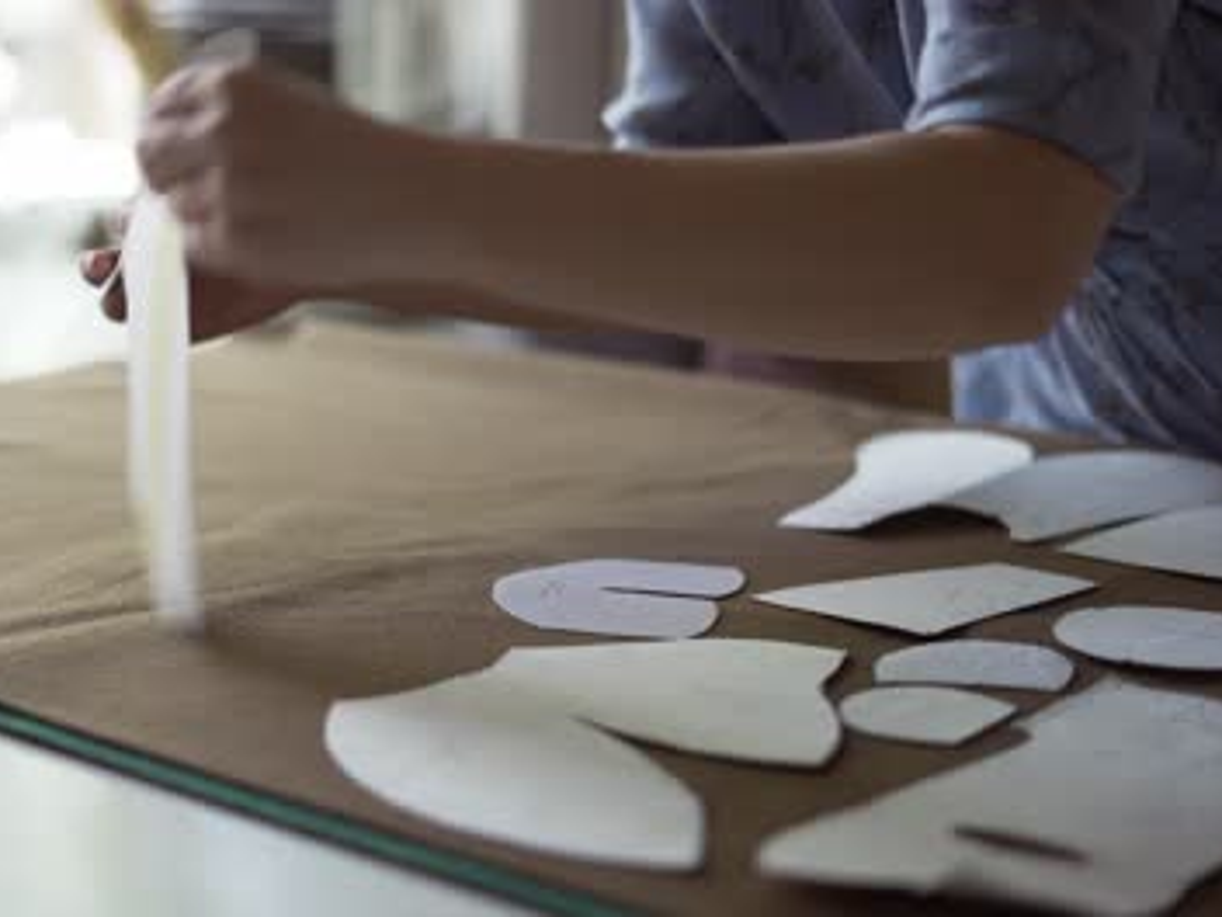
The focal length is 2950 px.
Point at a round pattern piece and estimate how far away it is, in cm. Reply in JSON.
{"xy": [925, 713], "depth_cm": 115.0}
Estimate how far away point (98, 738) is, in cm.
113.2
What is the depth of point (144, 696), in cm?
117.0
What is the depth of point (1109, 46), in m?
1.182
